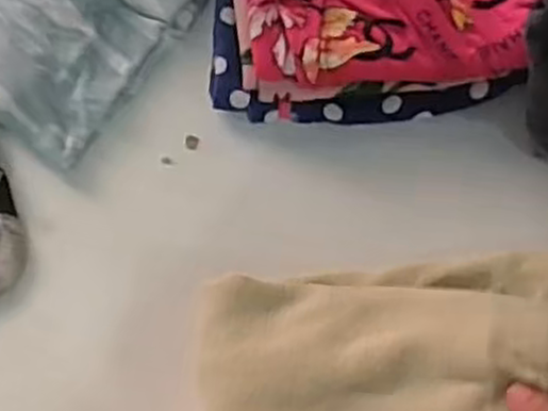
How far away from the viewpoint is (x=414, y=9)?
1.681 ft

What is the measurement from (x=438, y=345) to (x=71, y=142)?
0.27 metres

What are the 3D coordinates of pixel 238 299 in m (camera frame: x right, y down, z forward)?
(-0.021, 0.056, 0.485)

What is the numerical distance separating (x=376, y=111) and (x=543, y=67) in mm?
116

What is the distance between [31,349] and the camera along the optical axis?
0.52m

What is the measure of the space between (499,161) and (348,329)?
161mm

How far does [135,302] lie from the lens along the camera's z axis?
1.753ft

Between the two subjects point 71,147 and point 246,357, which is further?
point 71,147

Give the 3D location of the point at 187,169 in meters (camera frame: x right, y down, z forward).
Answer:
(-0.058, -0.024, 0.549)

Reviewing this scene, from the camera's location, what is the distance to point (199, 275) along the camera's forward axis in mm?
540

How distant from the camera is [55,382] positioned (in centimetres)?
52.2

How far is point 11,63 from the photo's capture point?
53.5cm

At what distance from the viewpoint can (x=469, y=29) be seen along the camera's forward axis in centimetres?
50.5

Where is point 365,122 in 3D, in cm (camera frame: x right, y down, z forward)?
(6.1, -5.5, 54.8)

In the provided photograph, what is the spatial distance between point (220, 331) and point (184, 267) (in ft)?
0.24

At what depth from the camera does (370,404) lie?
0.45 m

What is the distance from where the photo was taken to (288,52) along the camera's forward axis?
0.52 m

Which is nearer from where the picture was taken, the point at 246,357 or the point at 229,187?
the point at 246,357

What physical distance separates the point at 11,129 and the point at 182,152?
4.44 inches

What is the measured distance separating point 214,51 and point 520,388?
0.29 metres
